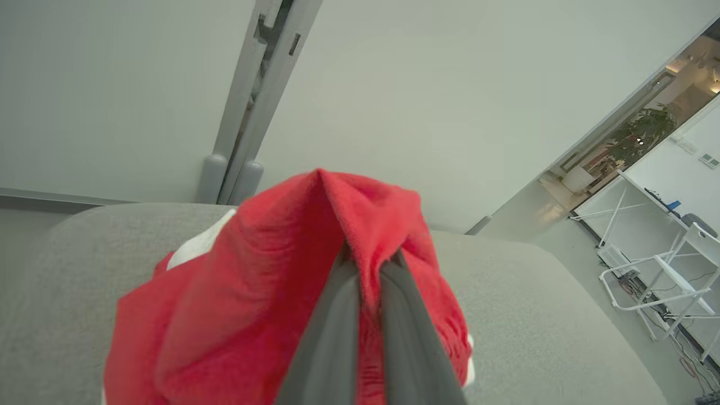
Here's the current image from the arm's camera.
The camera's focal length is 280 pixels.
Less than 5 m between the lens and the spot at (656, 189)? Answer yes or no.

Yes

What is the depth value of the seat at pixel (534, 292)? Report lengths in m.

Along the camera's viewing axis, the seat at pixel (534, 292) is 0.524 m out.

